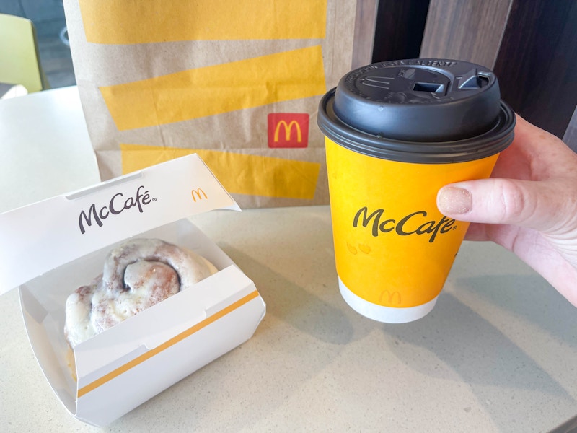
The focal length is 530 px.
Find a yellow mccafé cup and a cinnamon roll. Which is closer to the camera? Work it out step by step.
Yellow mccafé cup: pixel (406, 176), depth ~ 24.2 cm
Cinnamon roll: pixel (132, 285), depth ~ 27.9 cm
Compare the depths: 24.2 < 27.9
Answer: yellow mccafé cup
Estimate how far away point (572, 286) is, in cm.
31.2
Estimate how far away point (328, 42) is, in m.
0.346
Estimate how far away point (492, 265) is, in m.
0.360
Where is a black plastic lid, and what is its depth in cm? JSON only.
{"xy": [418, 112], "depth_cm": 23.0}
